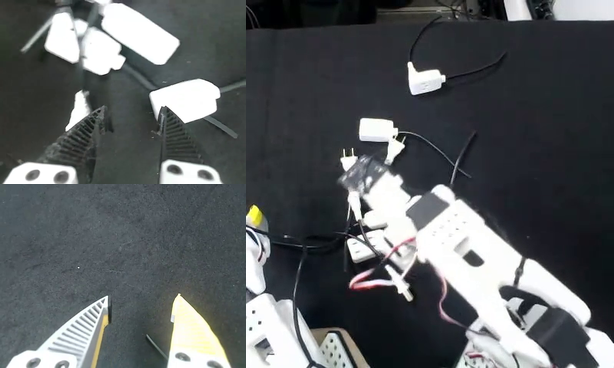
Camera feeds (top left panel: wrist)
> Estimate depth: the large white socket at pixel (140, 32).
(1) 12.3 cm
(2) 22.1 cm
1
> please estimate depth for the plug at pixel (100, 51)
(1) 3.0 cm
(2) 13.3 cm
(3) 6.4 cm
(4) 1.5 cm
2
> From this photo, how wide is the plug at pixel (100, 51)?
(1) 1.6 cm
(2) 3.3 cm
2
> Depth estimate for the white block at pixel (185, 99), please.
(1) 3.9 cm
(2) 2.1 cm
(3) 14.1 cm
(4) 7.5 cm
3
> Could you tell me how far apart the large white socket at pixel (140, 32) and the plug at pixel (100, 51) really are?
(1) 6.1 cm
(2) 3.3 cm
2
